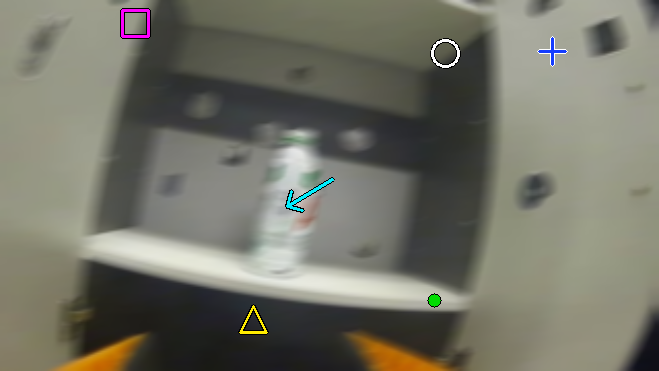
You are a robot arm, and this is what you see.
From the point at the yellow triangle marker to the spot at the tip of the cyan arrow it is 28.6 centimetres.
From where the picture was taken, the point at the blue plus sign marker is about 35.8 centimetres away.
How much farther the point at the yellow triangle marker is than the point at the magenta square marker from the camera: 25.8 centimetres.
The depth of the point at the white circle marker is 64.1 centimetres.
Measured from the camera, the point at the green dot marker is 43.8 centimetres away.
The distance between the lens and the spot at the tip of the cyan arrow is 45.7 centimetres.
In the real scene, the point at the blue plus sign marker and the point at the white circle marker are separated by 30.4 centimetres, point to point.
